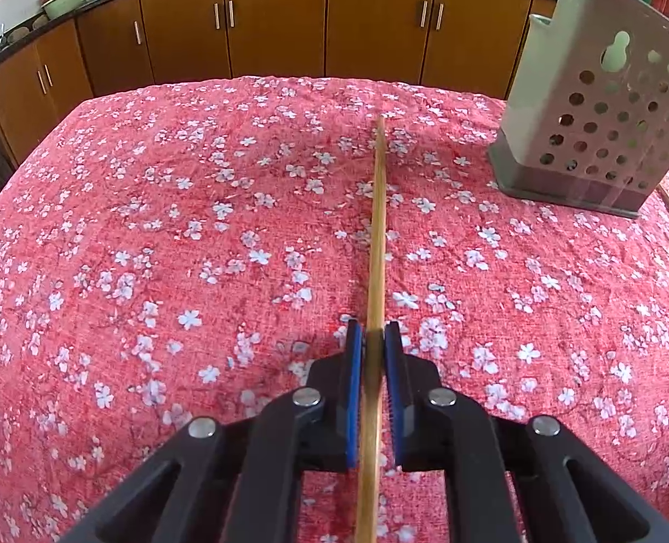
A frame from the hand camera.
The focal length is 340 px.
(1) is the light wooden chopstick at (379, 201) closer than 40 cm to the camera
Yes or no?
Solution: Yes.
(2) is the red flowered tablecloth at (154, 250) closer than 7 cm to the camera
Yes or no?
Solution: No.
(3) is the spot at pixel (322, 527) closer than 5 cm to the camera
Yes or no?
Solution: No.
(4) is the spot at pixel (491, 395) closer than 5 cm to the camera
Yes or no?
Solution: No.
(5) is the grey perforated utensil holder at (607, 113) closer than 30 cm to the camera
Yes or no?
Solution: Yes.
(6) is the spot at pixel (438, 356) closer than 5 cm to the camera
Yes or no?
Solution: No.
